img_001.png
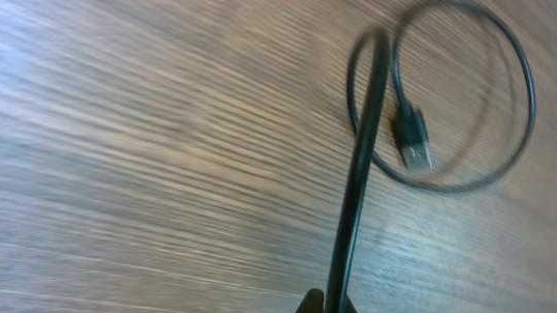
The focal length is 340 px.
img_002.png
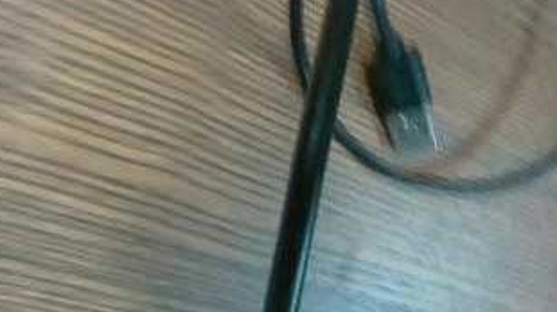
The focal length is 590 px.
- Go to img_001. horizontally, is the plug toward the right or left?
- Right
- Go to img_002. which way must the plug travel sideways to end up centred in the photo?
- Left
